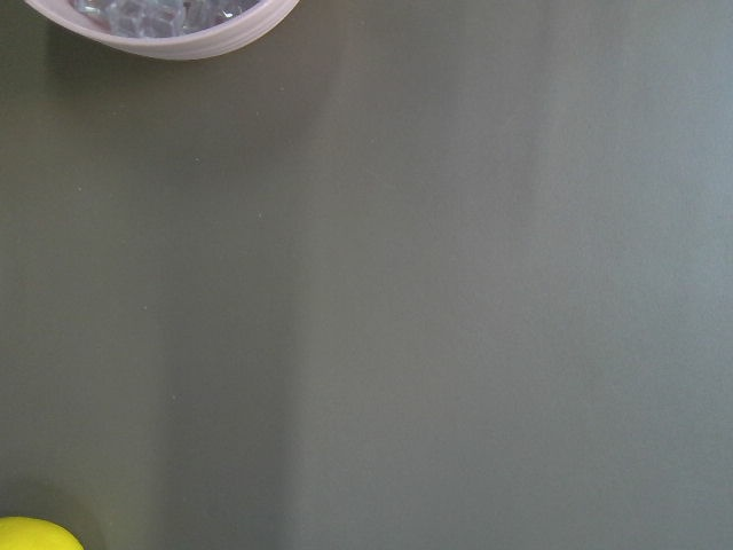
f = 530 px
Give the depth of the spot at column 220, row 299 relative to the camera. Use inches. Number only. 14.5
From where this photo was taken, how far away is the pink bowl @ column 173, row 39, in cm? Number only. 27.6
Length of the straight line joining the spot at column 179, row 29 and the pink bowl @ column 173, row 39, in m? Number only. 0.054
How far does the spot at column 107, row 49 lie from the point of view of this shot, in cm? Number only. 36.7
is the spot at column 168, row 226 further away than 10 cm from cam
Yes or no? Yes
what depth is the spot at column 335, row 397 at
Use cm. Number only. 37.0
